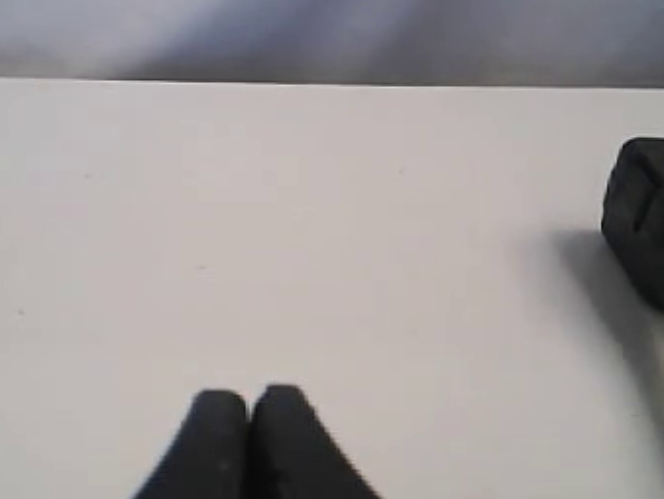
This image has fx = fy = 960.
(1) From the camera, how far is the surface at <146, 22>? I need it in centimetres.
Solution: 82.2
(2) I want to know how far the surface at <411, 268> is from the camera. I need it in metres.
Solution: 0.497
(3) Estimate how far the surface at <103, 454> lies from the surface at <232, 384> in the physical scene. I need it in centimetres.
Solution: 6.6
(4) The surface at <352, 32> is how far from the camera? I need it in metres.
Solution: 0.857
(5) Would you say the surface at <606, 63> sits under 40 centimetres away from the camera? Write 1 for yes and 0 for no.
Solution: 0
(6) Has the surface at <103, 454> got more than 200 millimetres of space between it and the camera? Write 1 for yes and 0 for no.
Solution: 1
